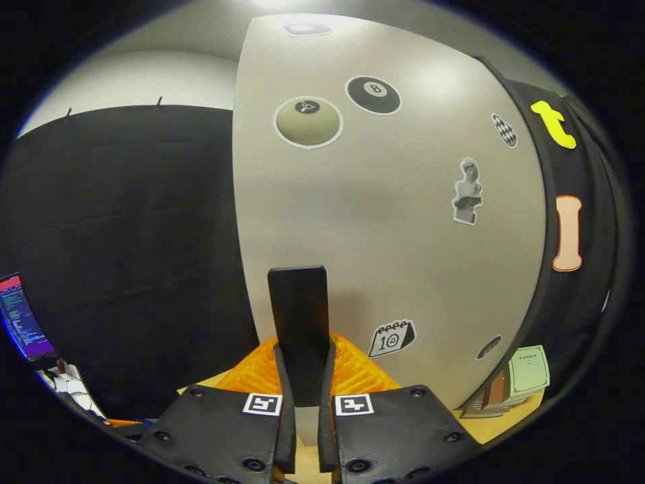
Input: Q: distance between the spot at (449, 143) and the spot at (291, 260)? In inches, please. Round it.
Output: approximately 7in
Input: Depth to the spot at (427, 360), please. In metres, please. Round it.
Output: approximately 0.16m
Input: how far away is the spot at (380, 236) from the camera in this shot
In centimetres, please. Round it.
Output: approximately 15cm
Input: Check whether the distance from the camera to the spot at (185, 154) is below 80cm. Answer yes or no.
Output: yes
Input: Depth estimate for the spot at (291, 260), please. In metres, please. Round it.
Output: approximately 0.14m
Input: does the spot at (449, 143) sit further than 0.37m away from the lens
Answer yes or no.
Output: no
